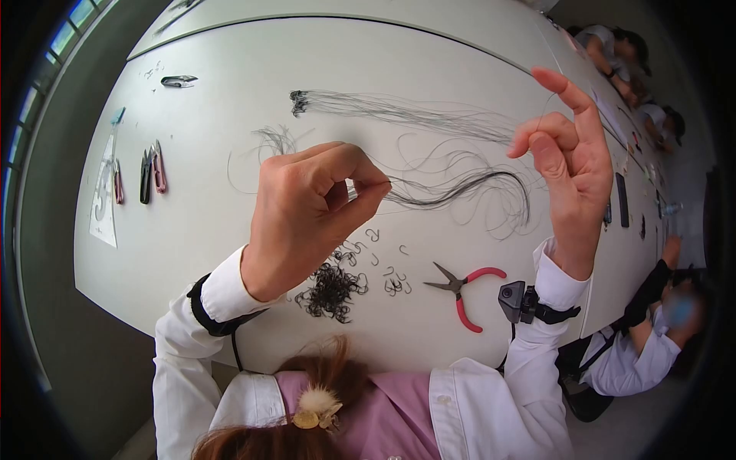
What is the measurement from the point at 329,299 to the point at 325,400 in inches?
5.11

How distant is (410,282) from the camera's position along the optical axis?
0.934 feet

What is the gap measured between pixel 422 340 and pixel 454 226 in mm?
158

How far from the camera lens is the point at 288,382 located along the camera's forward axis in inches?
7.98

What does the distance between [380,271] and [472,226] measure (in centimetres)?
14.0

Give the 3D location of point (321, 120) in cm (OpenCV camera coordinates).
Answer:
(-5.7, -14.0, 28.9)

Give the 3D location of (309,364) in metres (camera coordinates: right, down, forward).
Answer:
(-0.059, 0.151, 0.220)

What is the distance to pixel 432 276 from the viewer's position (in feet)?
0.942

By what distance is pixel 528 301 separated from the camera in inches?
8.17

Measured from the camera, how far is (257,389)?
0.185m

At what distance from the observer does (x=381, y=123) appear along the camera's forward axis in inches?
11.75

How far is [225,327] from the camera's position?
0.566ft

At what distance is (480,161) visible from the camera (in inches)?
12.30

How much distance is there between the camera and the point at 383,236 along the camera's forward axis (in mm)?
285

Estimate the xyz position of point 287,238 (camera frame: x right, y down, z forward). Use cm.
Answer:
(-4.3, 0.7, 12.8)
